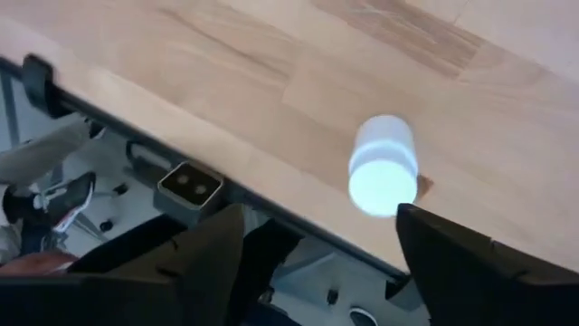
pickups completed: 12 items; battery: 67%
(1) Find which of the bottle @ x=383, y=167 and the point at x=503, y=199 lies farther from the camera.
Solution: The point at x=503, y=199.
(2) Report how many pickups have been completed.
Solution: 12 items
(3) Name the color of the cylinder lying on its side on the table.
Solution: It's upright, not on its side; white
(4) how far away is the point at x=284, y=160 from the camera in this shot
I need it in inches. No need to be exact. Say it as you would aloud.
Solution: Ten inches.
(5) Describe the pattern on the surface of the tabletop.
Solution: Wood grain in joined planks
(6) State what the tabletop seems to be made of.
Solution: The tabletop seems to be made of light-colored wood.
